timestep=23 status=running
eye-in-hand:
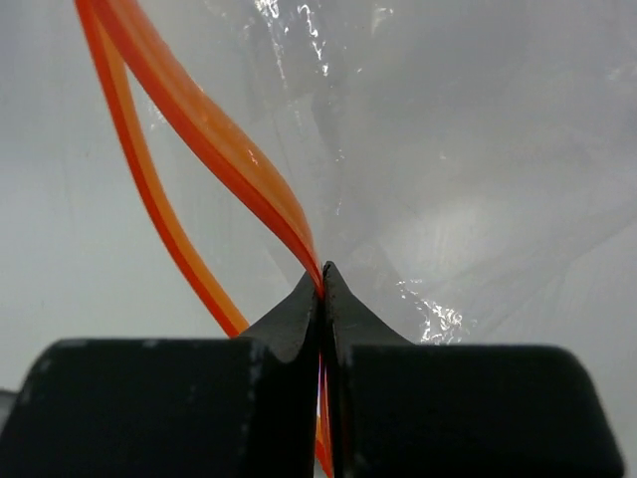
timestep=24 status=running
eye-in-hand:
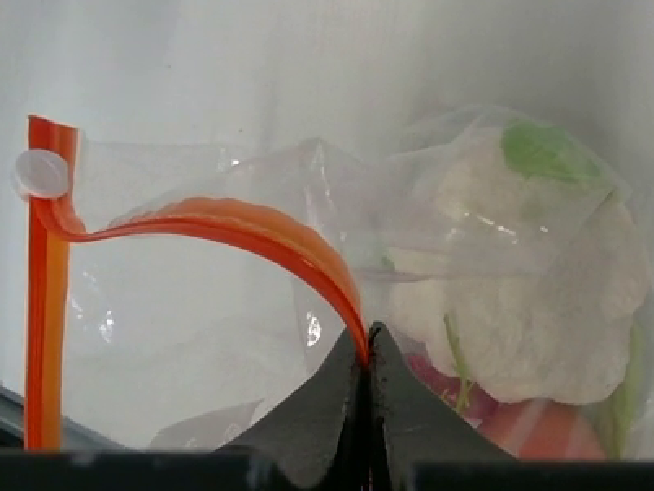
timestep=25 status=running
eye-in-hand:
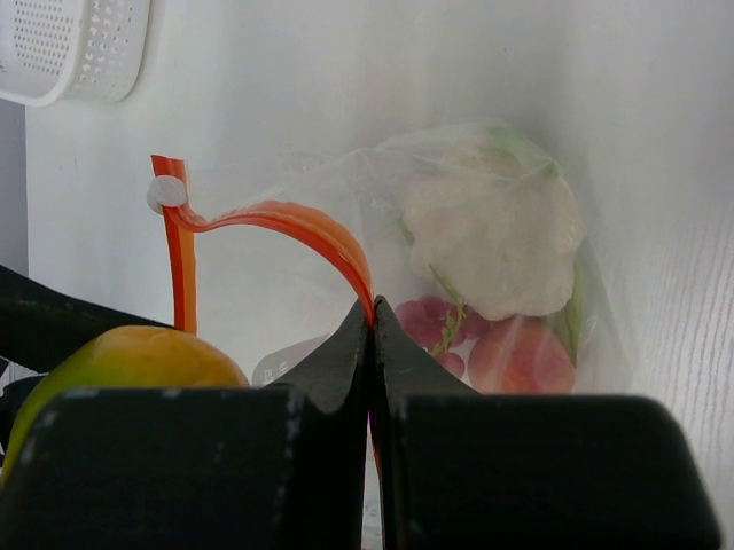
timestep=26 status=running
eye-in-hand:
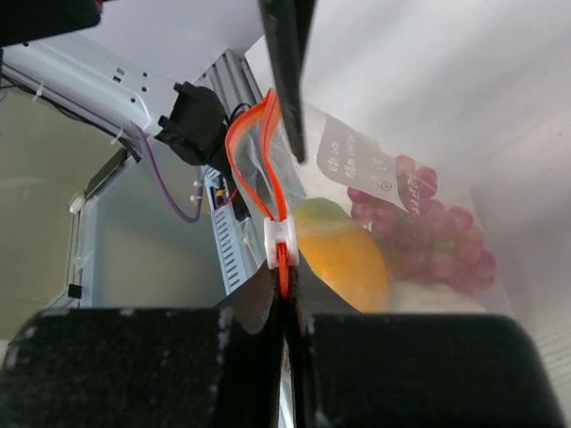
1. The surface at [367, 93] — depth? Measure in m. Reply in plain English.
I'd estimate 0.463m.
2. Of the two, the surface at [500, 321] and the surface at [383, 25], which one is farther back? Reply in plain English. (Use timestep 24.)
the surface at [383, 25]
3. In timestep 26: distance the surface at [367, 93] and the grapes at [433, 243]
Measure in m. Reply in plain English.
That's roughly 0.247m.
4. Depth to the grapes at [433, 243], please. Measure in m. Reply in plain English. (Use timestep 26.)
0.290m.
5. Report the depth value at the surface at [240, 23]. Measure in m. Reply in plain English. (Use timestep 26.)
The depth is 0.724m.
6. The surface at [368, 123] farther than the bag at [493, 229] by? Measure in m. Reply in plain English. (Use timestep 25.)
About 0.073m further away.
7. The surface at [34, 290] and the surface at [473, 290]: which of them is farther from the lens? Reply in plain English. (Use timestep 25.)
The surface at [473, 290].
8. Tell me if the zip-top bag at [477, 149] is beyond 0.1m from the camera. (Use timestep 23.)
Yes
